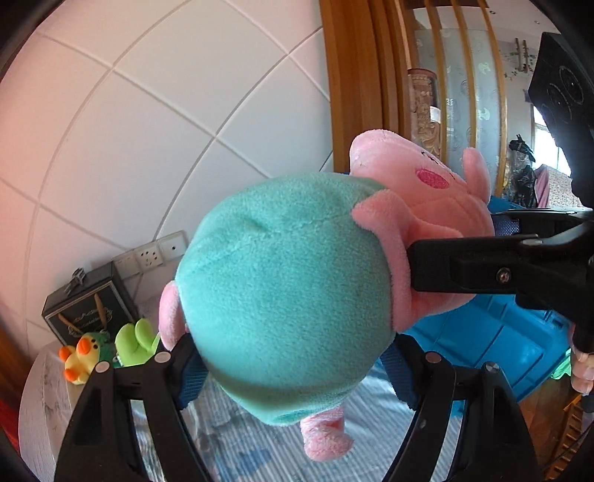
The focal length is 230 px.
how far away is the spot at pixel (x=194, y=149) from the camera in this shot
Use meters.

Roughly 0.553 m from the viewpoint.

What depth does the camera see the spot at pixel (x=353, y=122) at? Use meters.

Looks like 0.726 m.

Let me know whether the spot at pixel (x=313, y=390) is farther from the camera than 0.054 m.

yep

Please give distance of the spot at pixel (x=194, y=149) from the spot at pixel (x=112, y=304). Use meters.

Straight line: 0.475 m.

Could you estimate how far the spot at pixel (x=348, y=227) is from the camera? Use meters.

It's 0.075 m away.

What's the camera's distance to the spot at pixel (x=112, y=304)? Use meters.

About 0.426 m from the camera.

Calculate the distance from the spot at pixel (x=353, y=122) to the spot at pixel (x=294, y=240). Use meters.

Straight line: 0.831 m.

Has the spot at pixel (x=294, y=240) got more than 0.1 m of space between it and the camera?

nope

